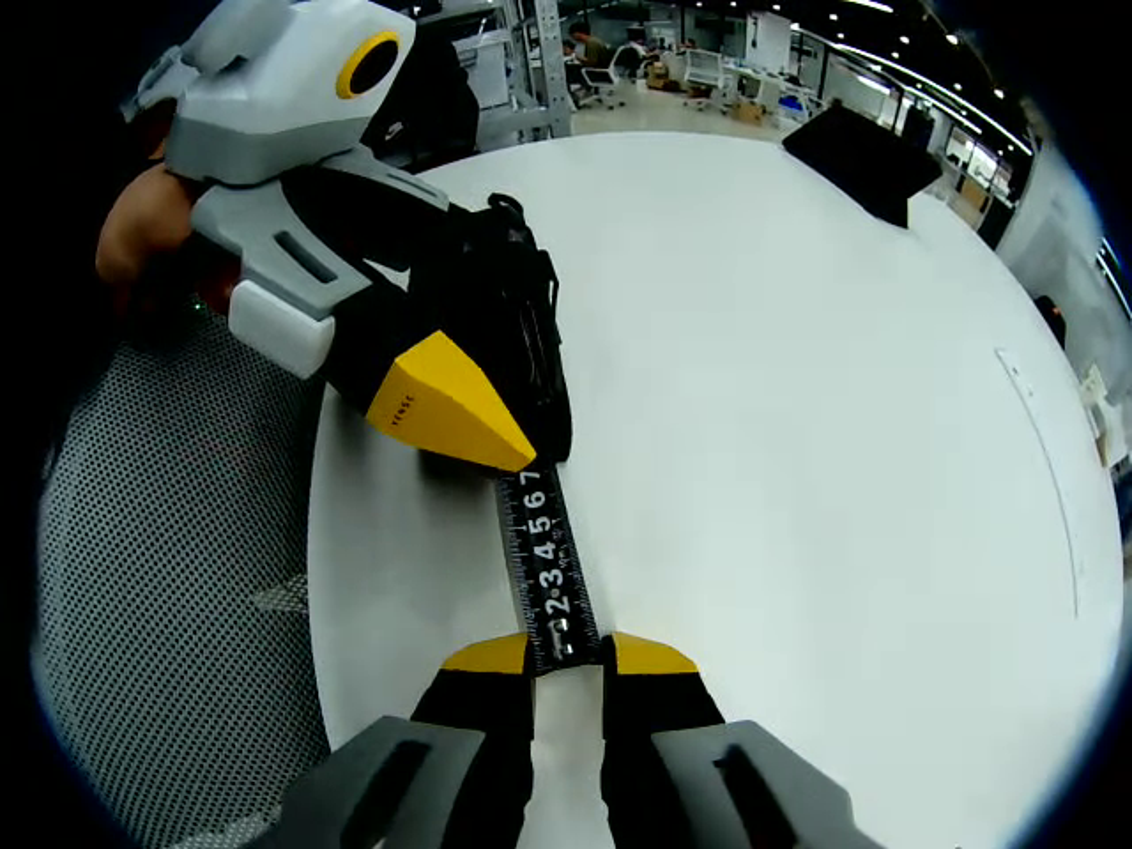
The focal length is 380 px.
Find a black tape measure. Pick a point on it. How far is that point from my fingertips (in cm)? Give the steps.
Where the fingertips would meet: at (580, 620), depth: about 12.5 cm
Black tape measure: at (543, 565), depth: about 11.5 cm
Forward = object depth - fingertip depth = 11.5 - 12.5 = -1.0 cm
Right of the fingertips: about -1.2 cm
Down from the fingertips: about -2.5 cm
Total distance = sqrt(forward^2 + right^2 + down^2) = sqrt((-1.0)^2 + (-1.2)^2 + (-2.5)^2) = 2.9 cm
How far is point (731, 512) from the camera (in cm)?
14.0
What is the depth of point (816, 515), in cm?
13.5
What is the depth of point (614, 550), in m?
0.14
